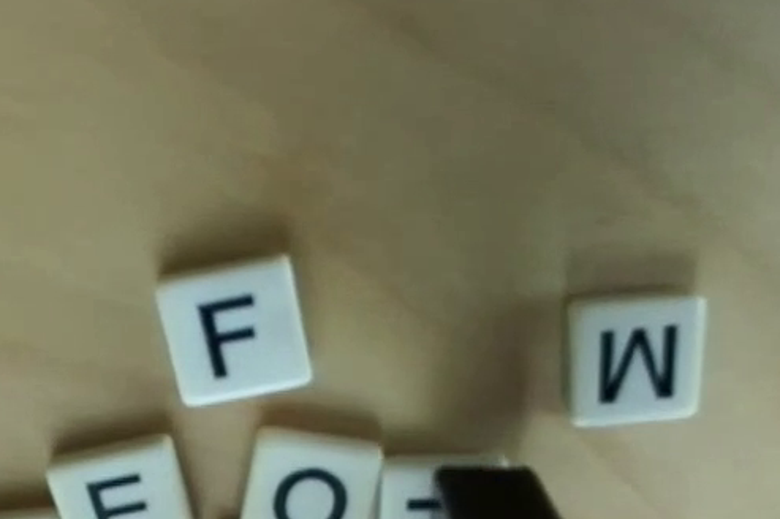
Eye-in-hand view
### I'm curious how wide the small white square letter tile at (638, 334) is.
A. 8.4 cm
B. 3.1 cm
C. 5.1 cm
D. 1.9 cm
D.

